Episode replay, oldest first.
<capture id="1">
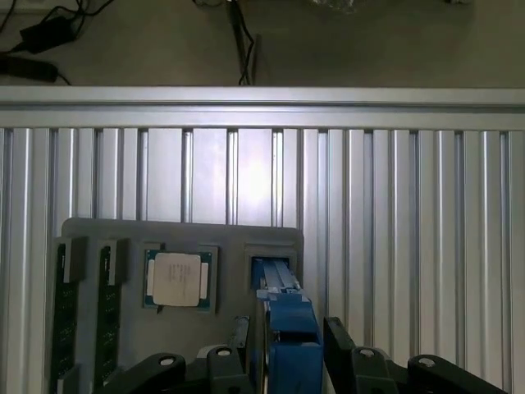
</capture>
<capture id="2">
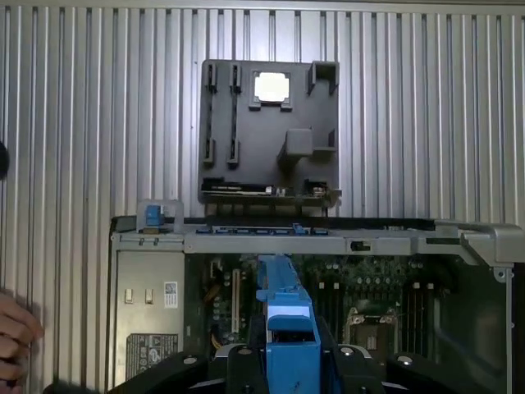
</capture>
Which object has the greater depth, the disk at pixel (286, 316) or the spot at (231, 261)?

spot at (231, 261)

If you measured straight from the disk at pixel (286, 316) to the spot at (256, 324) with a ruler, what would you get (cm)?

1.8

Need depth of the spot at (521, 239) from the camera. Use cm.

32.0

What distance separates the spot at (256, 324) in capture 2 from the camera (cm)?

12.3

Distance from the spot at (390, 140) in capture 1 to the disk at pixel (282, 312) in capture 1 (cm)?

21.5

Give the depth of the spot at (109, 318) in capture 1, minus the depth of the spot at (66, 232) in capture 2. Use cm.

-22.1

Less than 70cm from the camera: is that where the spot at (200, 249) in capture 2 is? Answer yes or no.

yes

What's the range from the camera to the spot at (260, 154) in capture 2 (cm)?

47.6

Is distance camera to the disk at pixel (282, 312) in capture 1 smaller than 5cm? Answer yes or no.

no

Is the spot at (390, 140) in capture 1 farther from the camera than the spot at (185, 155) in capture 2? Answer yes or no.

no

